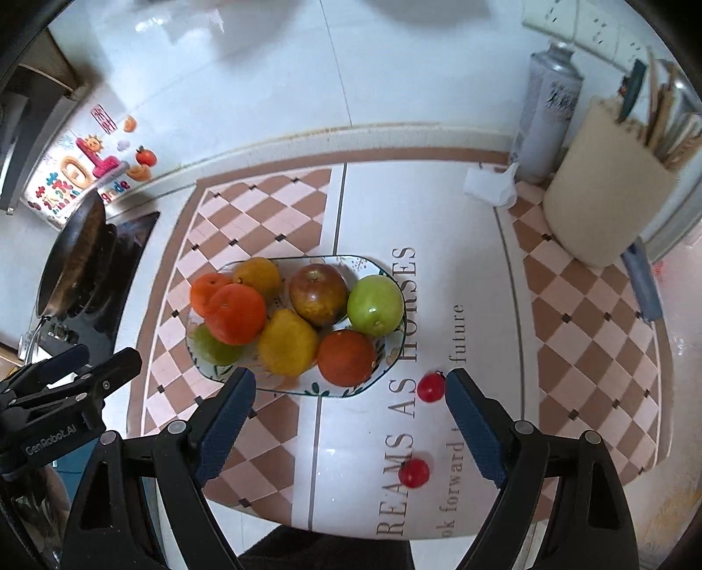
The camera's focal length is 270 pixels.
**Reading the image from right to left, which do you come to first, the crumpled tissue or the yellow lemon?**
The crumpled tissue.

**If you sort the crumpled tissue and the red-brown apple at pixel [318, 293] by negative x ascending, which is at index 0, the red-brown apple at pixel [318, 293] or the crumpled tissue?**
The crumpled tissue.

**If you spun the picture half a turn, which of the crumpled tissue or the red-brown apple at pixel [318, 293] would sit lower in the frame?**
The crumpled tissue.

